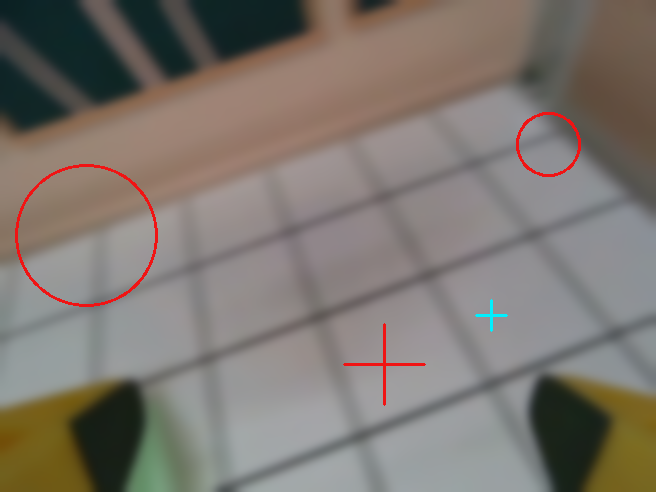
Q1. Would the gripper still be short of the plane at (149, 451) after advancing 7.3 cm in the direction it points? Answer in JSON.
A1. {"result": true}

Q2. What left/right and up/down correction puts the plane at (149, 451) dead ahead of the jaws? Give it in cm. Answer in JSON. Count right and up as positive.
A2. {"right_cm": -13.8, "up_cm": -19.9}

